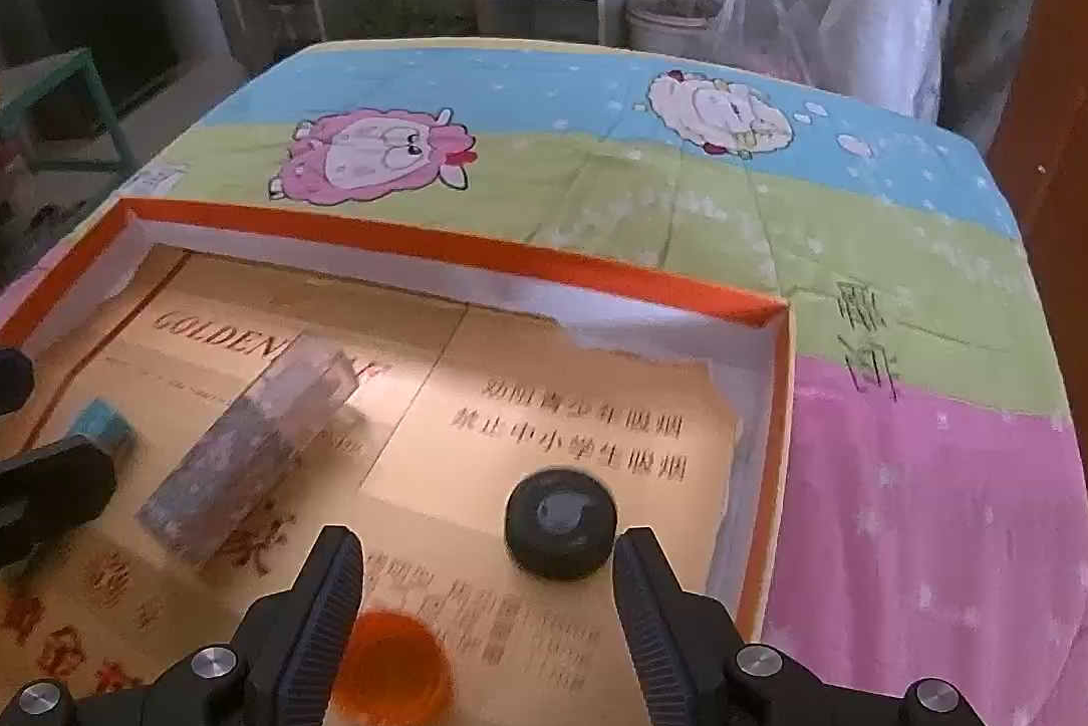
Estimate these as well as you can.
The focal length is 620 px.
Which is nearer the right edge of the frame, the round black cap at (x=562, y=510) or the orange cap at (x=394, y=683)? The round black cap.
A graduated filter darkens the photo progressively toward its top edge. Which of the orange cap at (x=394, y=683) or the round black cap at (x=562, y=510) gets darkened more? The round black cap.
